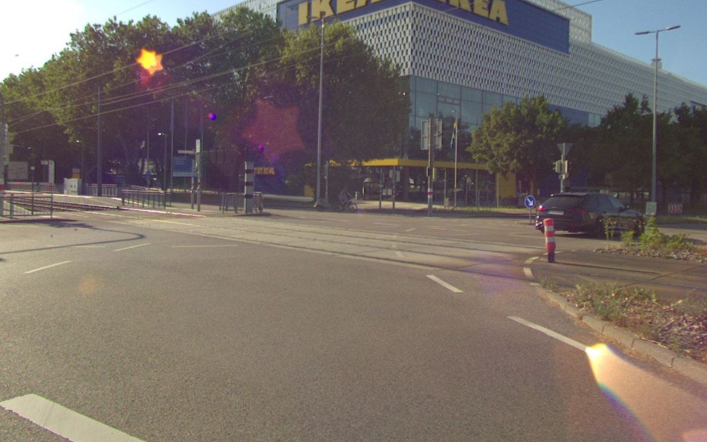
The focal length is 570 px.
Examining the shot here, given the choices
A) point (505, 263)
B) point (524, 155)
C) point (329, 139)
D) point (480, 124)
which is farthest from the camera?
point (480, 124)

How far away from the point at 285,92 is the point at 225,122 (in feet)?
24.6

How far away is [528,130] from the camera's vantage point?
2178 inches

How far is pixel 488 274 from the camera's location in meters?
9.79

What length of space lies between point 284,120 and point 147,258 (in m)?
39.7

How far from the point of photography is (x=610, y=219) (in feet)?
44.6

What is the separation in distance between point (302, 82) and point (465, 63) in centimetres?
3432

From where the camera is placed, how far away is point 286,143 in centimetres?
5295

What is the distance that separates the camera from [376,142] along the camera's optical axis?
53.2 meters

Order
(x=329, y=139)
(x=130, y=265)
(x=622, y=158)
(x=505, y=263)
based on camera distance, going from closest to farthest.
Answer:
(x=130, y=265)
(x=505, y=263)
(x=329, y=139)
(x=622, y=158)

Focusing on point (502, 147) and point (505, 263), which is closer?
point (505, 263)

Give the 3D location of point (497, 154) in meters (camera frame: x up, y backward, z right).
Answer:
(6.46, -56.82, 14.08)

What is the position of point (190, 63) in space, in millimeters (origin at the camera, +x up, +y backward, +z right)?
(16626, -59808, -17695)

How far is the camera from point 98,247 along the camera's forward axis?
13.2 metres

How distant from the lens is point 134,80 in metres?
62.6

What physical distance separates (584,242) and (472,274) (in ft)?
28.4

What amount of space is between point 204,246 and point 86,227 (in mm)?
7603

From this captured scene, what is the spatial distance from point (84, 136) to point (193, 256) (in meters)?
59.9

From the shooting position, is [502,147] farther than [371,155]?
Yes

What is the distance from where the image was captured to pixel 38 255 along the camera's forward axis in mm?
11744

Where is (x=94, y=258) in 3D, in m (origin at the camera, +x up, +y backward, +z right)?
(-0.74, -11.25, -5.23)

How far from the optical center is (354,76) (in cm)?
5013

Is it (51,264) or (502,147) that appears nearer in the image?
(51,264)
